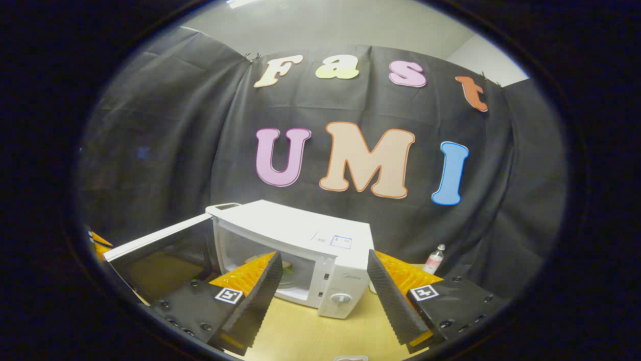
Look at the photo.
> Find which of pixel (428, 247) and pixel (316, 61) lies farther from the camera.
pixel (316, 61)
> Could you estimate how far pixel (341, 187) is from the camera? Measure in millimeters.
It's roughly 662 mm from the lens.
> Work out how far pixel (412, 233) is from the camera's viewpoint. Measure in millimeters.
That's 587 mm.
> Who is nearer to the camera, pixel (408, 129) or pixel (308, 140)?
It looks like pixel (408, 129) is nearer.
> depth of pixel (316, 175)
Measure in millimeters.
That's 691 mm.
